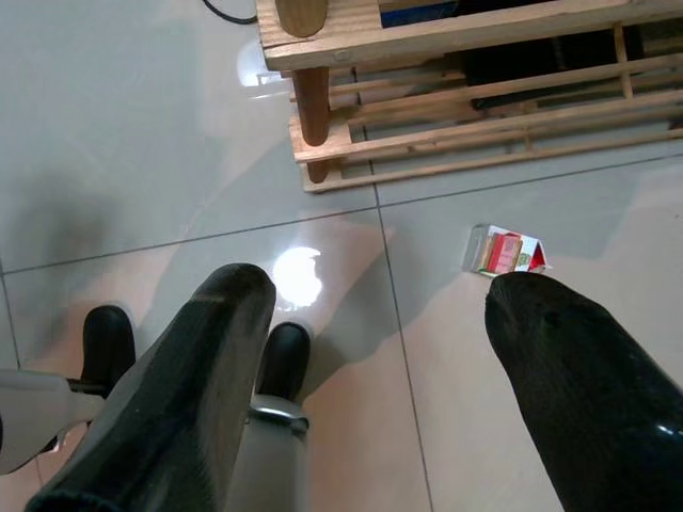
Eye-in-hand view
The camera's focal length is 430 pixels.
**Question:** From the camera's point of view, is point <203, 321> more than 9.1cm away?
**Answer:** No.

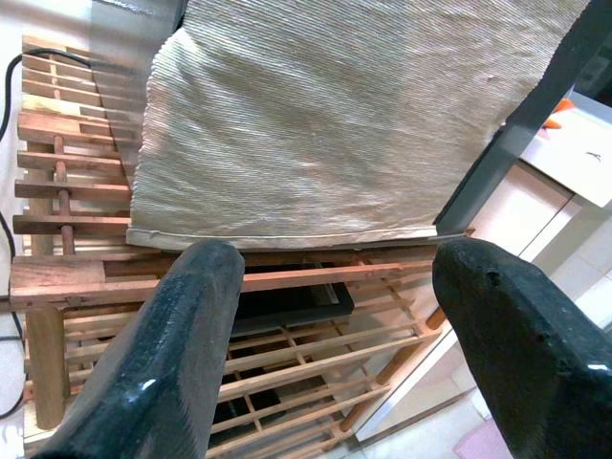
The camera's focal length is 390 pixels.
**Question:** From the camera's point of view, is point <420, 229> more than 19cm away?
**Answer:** Yes.

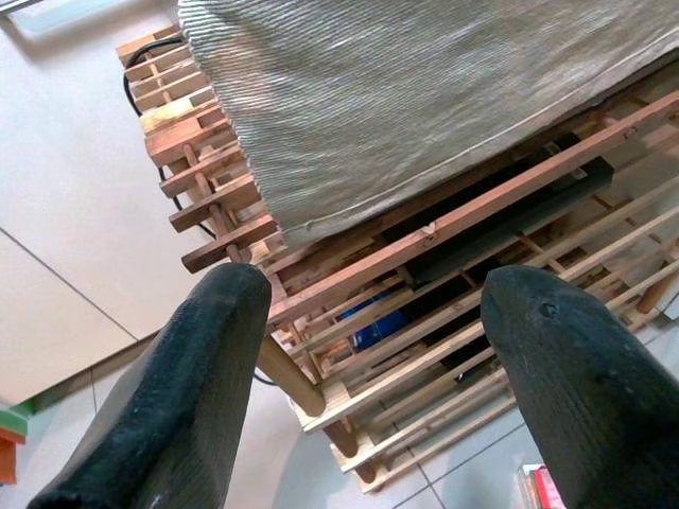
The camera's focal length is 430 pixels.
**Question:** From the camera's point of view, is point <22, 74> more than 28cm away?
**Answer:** Yes.

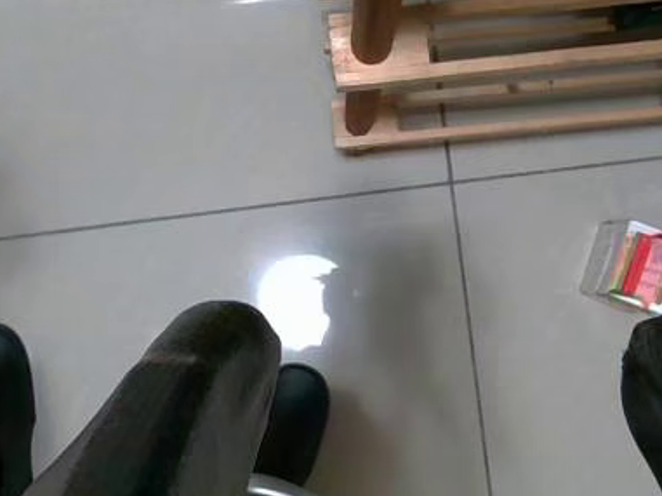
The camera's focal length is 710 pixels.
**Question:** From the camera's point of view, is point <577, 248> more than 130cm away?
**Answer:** No.

